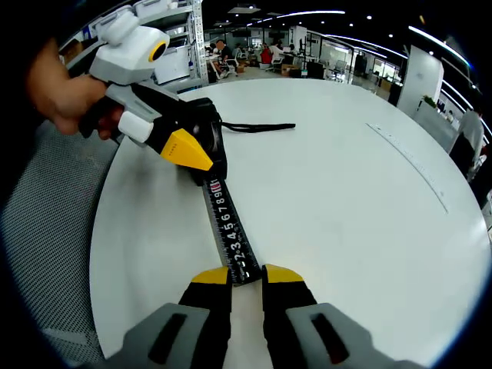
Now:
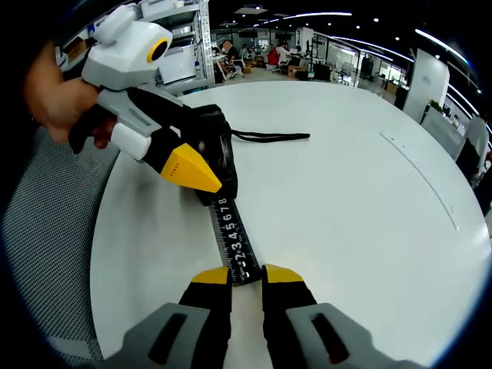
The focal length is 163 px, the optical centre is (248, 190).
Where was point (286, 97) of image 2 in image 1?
[275, 93]
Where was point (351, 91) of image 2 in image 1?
[344, 88]
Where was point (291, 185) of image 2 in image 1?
[276, 167]
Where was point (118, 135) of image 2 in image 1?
[125, 122]
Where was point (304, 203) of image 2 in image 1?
[288, 181]
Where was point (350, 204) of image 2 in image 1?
[332, 182]
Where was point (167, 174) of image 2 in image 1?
[166, 154]
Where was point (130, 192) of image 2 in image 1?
[130, 180]
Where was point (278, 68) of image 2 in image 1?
[272, 67]
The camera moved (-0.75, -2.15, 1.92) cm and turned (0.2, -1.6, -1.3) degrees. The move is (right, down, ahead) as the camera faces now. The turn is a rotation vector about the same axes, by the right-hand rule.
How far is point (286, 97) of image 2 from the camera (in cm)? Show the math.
In image 1: (275, 93)
Lens distortion: too large to triangulate
Depth by eye ~ 38.5 cm
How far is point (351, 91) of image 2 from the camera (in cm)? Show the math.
In image 1: (344, 88)
Lens distortion: too large to triangulate
Depth by eye ~ 53.0 cm
